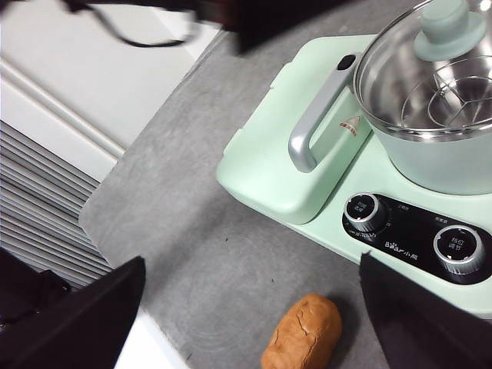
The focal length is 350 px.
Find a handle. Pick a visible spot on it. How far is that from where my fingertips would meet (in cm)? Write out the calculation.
Where the fingertips would meet: pixel (254, 266), depth ≈ 12.3 cm
Handle: pixel (300, 151), depth ≈ 35.0 cm
Ahead = object depth − fingertip depth = 35.0 − 12.3 = 22.7 cm
Right of the fingertips ≈ 4.8 cm
Down from the fingertips ≈ -6.2 cm
Straight-line distance = √(ahead² + right² + down²) = √(22.7² + 4.8² + (-6.2)²) = 24.0 cm
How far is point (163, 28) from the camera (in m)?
1.487
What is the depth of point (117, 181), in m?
0.810
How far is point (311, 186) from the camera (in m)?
0.357
